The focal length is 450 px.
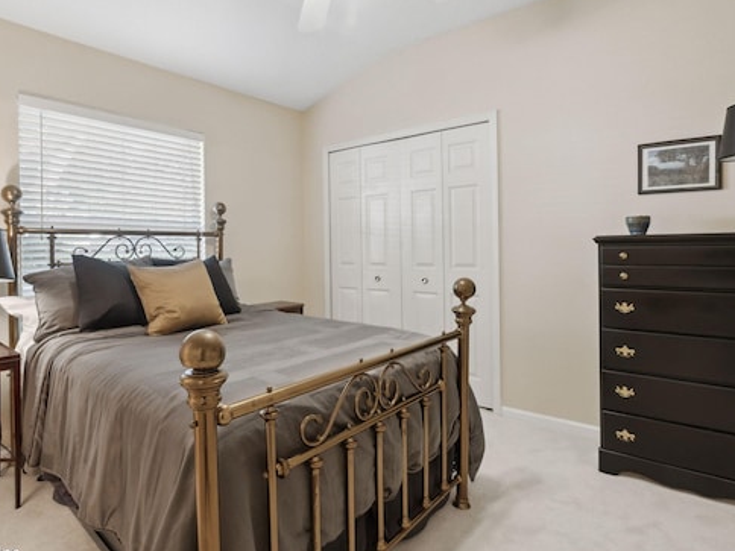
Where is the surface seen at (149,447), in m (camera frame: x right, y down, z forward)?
(-0.61, 0.47, 1.22)

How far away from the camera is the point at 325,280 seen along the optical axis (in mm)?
4120

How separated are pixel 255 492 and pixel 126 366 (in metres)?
0.76

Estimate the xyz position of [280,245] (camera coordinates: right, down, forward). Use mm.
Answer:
(-814, -283, 4060)

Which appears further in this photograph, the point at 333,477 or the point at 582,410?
the point at 582,410

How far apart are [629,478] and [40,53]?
3.97 meters

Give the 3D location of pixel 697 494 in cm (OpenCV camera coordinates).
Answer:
(150, 100, 220)

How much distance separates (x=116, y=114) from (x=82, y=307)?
1.45 m

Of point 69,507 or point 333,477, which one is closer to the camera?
point 333,477

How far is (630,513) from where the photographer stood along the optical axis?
6.71 ft

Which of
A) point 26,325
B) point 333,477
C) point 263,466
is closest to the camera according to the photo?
point 263,466

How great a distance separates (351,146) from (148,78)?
5.46ft

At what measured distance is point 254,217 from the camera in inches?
150

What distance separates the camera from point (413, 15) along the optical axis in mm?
3005

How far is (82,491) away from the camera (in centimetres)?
153

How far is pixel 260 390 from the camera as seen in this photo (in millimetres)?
1352

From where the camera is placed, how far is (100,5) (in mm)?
2367

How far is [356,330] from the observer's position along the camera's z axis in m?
2.30

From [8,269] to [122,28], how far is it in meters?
1.60

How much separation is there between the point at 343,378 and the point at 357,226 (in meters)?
2.59

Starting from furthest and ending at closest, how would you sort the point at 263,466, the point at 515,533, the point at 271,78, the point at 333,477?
the point at 271,78
the point at 515,533
the point at 333,477
the point at 263,466

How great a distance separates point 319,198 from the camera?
4126 millimetres
